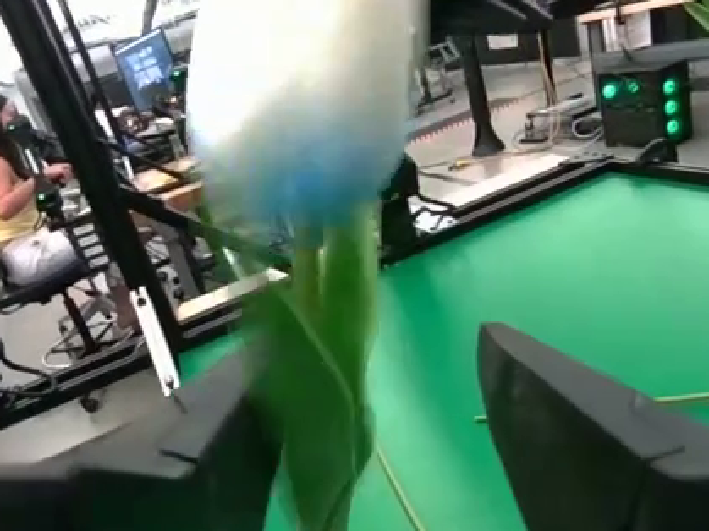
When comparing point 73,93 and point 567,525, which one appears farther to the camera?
point 73,93

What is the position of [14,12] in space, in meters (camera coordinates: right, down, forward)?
(-0.371, -0.276, 0.564)

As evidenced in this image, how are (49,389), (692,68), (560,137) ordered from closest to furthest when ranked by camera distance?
(49,389) → (692,68) → (560,137)

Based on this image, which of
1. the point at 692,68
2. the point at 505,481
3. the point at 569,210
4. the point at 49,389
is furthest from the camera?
the point at 692,68

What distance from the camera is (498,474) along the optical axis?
0.41 metres

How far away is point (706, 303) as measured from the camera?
1.741 ft

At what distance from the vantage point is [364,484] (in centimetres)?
43.6

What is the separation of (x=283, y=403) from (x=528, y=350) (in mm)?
40

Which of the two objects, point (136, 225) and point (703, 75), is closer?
point (136, 225)

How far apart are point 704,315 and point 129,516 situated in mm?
582

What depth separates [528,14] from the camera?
46.6cm

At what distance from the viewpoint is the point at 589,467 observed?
7.0cm

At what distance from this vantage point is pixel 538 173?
3.060ft

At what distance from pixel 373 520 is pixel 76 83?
1.851 feet

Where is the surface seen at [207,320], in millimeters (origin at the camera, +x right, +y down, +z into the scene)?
(-211, 78, 769)

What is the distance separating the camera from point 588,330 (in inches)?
21.30

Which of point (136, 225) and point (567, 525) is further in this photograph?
point (136, 225)

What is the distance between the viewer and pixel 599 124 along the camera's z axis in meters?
3.82

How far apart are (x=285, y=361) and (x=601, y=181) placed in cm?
89.1

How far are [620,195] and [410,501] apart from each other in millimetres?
588

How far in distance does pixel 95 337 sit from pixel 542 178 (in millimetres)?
2391

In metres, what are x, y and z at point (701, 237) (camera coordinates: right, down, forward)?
(0.391, -0.032, 0.637)

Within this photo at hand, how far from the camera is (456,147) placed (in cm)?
461.9
